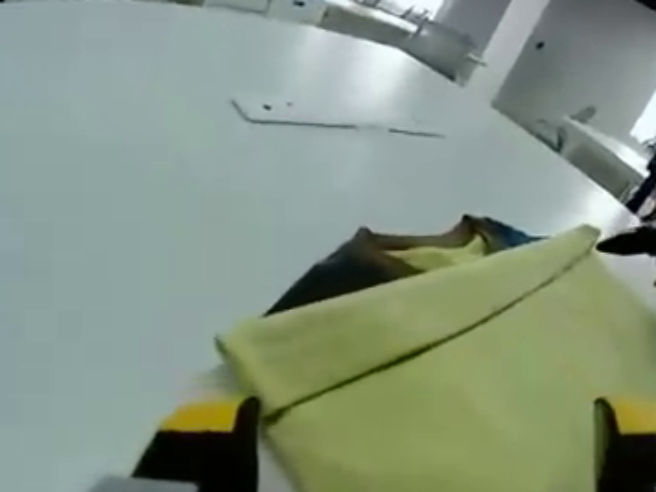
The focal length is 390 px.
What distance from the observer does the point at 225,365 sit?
0.509 ft

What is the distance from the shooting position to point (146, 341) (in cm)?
15.0

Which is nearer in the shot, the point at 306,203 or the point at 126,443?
the point at 126,443

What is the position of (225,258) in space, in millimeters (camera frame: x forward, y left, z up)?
(203, 55, -7)

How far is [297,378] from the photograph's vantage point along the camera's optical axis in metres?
0.147

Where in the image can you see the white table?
(39, 177)

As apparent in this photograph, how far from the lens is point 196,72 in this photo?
397 mm

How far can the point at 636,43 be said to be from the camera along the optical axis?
3204mm

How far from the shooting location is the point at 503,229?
0.317 m

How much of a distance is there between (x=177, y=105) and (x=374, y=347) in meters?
0.279

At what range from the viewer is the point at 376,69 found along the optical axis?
71.6cm

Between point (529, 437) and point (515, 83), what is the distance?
220.74 inches

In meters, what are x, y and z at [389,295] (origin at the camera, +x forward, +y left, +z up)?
(0.189, -0.030, -0.025)

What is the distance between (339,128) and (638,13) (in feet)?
17.809

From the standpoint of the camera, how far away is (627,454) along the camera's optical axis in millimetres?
60

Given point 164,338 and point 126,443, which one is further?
point 164,338

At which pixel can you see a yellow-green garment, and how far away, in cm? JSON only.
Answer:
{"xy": [454, 380], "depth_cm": 17.4}

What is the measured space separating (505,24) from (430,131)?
4.321 m

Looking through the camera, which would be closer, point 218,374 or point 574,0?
point 218,374
